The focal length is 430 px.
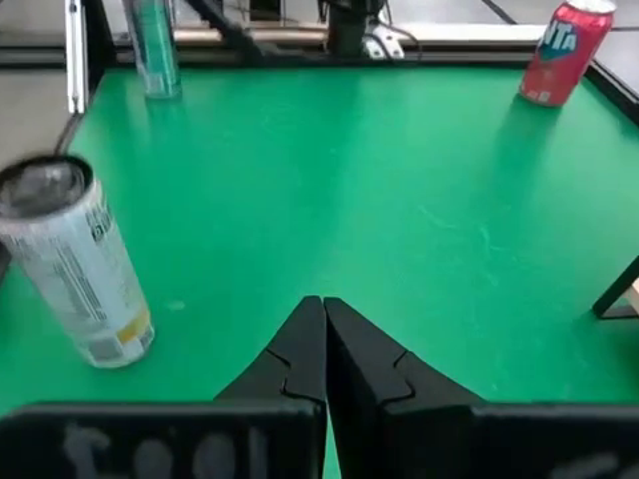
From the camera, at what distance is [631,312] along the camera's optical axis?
0.38 m

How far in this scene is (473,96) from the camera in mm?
624

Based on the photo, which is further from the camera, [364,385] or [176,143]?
[176,143]

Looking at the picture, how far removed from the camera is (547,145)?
1.816ft

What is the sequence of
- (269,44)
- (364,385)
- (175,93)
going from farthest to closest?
(269,44), (175,93), (364,385)

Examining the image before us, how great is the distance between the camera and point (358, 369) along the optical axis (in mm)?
70

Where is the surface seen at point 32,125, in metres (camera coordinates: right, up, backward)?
(-1.386, 0.551, -1.964)

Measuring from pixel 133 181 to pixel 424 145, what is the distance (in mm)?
339

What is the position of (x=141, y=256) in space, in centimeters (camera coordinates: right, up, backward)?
(-16.3, -1.5, -38.3)

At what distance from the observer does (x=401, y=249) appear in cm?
41.5

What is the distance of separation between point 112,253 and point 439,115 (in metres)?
0.47

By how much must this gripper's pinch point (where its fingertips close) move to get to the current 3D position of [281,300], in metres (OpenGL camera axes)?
(-0.034, -0.032, -0.254)

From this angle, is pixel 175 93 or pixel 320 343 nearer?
pixel 320 343

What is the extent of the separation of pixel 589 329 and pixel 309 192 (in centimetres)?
27.7

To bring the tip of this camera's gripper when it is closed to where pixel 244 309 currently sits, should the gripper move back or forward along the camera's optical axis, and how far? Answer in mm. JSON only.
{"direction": "forward", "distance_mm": 244}

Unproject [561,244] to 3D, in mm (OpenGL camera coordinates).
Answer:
(232, -5, -436)

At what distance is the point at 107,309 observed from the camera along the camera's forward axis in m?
0.26

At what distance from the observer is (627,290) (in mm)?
351

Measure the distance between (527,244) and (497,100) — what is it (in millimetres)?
275

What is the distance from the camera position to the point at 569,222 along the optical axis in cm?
45.9

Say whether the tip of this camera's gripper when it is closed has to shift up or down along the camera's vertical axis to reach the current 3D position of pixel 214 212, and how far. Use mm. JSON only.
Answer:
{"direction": "up", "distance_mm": 46}

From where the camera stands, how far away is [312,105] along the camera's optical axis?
0.58 metres

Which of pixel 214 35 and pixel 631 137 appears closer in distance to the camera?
pixel 631 137

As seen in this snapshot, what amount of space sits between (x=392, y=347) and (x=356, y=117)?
0.52m

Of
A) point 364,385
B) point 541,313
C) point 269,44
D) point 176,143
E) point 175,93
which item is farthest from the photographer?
point 269,44

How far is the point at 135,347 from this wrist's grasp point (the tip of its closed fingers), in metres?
0.24

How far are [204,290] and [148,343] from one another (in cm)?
6.6
